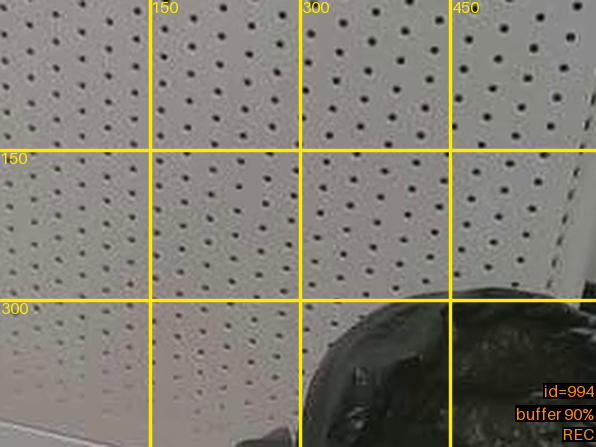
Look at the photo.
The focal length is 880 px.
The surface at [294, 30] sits 47.7 cm from the camera.
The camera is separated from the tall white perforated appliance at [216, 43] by 48.8 cm.
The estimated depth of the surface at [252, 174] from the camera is 51.2 cm.
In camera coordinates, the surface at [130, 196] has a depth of 53.3 cm.
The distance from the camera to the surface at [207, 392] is 57.4 cm.
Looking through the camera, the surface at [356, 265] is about 51.9 cm away.
